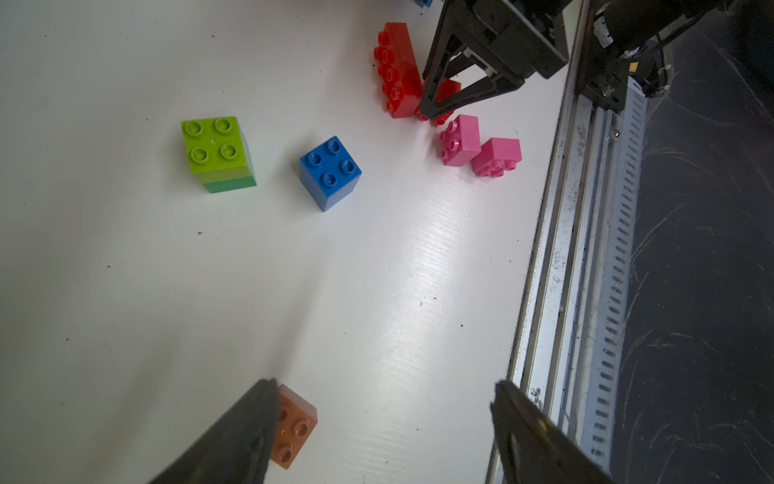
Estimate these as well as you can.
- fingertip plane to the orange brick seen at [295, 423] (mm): 40
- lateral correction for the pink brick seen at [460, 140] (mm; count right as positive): 66
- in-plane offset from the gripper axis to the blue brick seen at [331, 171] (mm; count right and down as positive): -37, -43
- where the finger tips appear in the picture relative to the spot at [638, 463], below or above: above
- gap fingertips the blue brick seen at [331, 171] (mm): 139
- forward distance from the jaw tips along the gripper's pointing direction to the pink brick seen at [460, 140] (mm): 184
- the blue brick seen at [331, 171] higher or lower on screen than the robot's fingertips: higher
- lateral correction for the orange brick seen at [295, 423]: left
